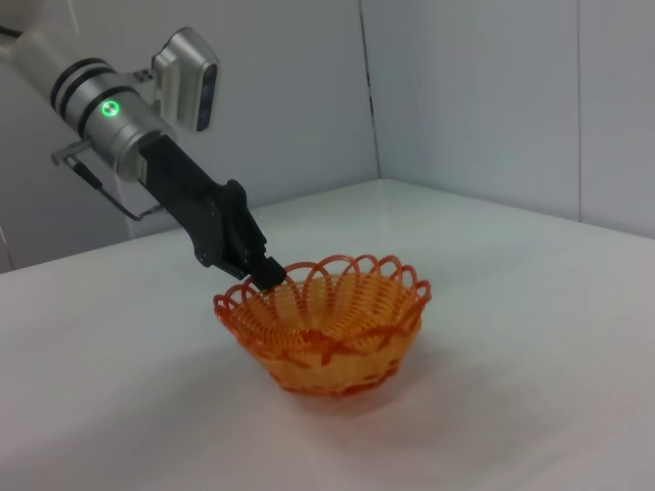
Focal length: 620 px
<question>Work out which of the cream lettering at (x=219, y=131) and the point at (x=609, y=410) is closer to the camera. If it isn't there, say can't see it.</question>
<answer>can't see it</answer>
<question>What is the depth value of the point at (x=187, y=360)? Use cm.</question>
<answer>About 46.5 cm</answer>
<question>In this picture, how far from the camera is the point at (x=360, y=324)? Use cm.</question>
<answer>About 43.1 cm</answer>
<question>Any basket in view?</question>
<answer>Yes</answer>
